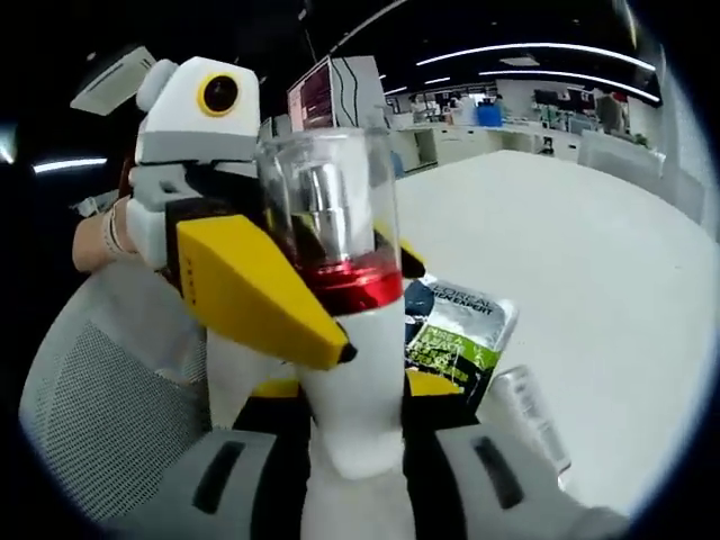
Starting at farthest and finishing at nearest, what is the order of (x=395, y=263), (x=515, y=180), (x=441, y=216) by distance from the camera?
(x=515, y=180), (x=441, y=216), (x=395, y=263)

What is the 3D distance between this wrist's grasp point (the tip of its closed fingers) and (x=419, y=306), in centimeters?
10.2

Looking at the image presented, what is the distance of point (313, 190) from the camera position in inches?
2.41

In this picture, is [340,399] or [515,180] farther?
[515,180]

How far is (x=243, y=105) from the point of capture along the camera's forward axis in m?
0.102

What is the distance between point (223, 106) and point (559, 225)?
0.424m

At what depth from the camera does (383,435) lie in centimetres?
8.0

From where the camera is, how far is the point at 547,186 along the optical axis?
1.281 ft

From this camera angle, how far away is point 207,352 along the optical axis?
0.747 ft

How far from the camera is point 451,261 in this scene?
0.868ft

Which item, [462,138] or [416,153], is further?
[416,153]

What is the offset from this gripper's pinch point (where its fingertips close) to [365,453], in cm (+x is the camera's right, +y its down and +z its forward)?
(-0.8, 2.5, -4.8)

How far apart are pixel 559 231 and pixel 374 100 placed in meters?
4.571

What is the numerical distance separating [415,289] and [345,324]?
183 mm

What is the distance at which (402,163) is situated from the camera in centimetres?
336.6

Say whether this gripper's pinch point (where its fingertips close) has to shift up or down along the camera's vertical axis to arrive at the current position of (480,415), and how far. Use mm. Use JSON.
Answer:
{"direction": "down", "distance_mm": 39}

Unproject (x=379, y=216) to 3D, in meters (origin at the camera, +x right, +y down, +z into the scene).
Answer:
(0.007, -0.016, 0.069)

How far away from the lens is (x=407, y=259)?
0.284 feet

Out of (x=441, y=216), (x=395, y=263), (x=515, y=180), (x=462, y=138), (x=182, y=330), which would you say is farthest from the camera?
(x=462, y=138)

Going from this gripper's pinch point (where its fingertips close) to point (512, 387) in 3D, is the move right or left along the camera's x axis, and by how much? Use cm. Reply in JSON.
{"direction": "right", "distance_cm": 8.0}

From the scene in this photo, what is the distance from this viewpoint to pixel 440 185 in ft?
1.650

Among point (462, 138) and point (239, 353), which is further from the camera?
point (462, 138)

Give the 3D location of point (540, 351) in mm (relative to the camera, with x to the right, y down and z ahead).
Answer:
(146, 66, 139)

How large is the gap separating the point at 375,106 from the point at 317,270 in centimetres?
453.3

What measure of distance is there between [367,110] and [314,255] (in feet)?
15.126

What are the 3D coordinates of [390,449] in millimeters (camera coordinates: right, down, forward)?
(15, 80, 82)

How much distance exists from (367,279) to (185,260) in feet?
0.162
